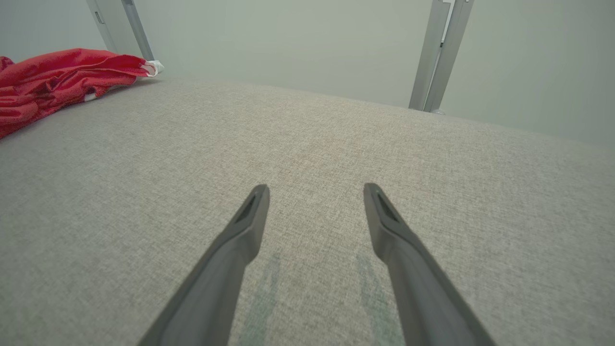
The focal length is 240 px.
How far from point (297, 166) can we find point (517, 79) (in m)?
0.560

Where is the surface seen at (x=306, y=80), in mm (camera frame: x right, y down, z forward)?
(-1, -263, 688)

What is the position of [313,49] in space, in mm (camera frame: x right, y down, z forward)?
(18, -324, 627)

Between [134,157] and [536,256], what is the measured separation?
30.2 cm

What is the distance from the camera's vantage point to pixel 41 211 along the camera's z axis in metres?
0.168

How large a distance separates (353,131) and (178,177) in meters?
0.163

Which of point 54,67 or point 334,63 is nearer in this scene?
point 54,67

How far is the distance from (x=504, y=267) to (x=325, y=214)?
9.9 cm

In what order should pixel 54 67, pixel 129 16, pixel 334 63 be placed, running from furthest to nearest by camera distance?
1. pixel 129 16
2. pixel 334 63
3. pixel 54 67

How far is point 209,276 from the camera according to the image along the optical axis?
0.064 m

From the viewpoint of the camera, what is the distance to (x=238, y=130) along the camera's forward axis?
0.795 ft

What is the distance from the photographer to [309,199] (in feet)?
0.530

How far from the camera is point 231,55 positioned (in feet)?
2.475

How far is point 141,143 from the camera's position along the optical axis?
0.231 meters

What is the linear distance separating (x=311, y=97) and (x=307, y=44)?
14.80 inches

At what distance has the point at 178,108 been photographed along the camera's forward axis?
295mm

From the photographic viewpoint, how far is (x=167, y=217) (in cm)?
15.5

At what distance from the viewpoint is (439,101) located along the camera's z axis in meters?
0.572

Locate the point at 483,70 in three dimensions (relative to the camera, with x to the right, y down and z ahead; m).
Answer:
(0.378, -0.216, 0.496)

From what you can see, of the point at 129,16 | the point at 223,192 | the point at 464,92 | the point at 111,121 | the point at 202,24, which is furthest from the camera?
the point at 129,16

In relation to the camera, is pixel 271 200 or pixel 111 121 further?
pixel 111 121

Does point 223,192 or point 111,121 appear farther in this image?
point 111,121

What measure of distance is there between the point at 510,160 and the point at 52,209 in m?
0.368
